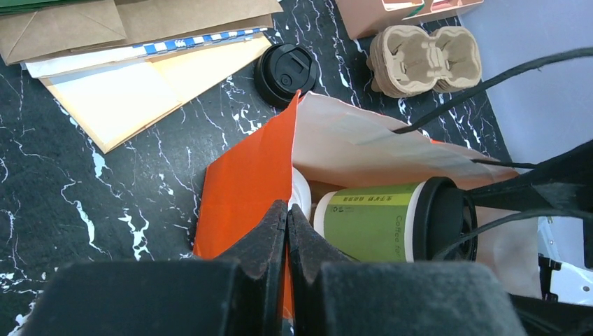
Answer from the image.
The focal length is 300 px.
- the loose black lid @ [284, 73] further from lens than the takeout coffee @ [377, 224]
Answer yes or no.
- Yes
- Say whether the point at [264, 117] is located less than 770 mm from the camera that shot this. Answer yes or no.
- Yes
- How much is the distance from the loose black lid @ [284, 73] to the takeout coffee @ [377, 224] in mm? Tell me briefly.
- They're about 258 mm apart.
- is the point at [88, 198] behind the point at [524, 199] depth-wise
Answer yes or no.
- Yes
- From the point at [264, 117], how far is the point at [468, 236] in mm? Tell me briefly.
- My estimate is 300 mm.
